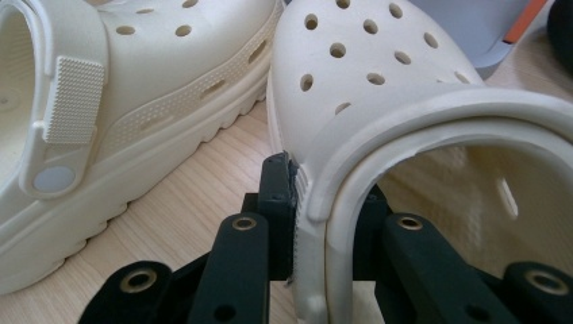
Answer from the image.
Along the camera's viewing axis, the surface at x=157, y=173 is 18.2 centimetres out.
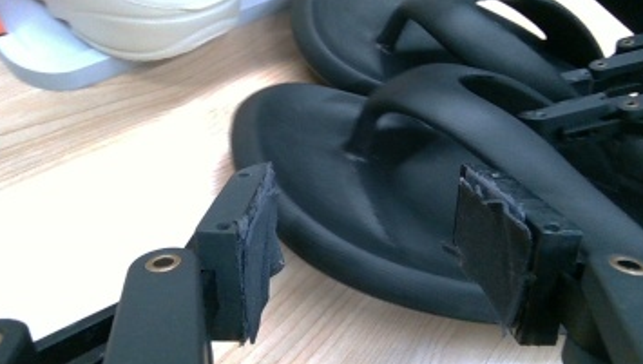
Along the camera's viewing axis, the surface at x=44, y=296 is 14.8 centimetres out.
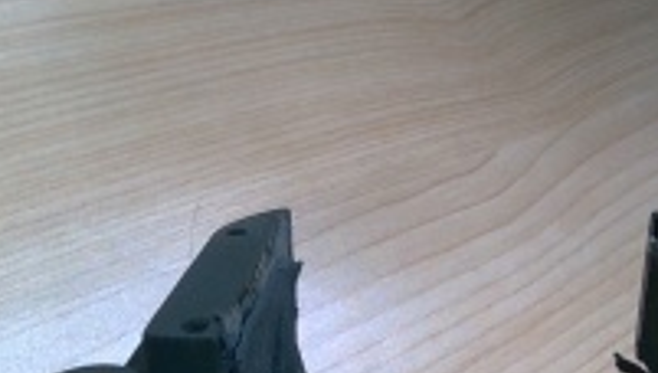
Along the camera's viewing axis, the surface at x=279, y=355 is 9.4 centimetres out.
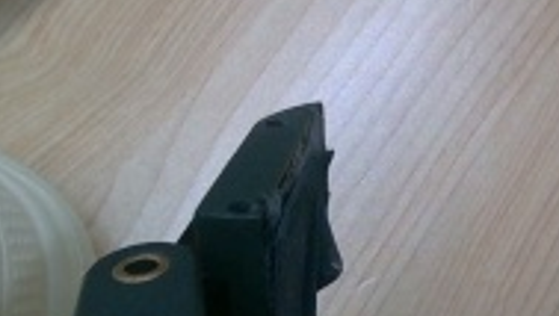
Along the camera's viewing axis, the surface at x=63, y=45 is 20.4 centimetres out.
